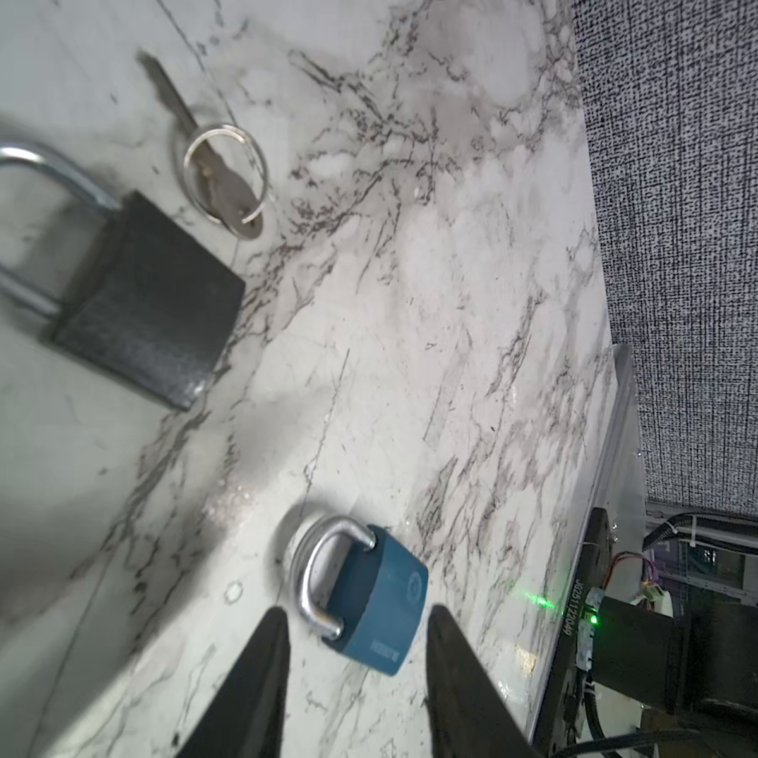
The vertical direction in the image that takes the gripper toward the key is up.
For the blue padlock at (368, 619) to get to the key, it must be dragged across the image to the left.
Pushing the blue padlock at (368, 619) to the charcoal padlock at (145, 314) moves it, in depth from the camera, closer
The gripper is, relative to the charcoal padlock at (145, 314) in this image, on the right.
Sliding the blue padlock at (368, 619) over to the charcoal padlock at (145, 314) would move it in the image in this vertical direction: up.
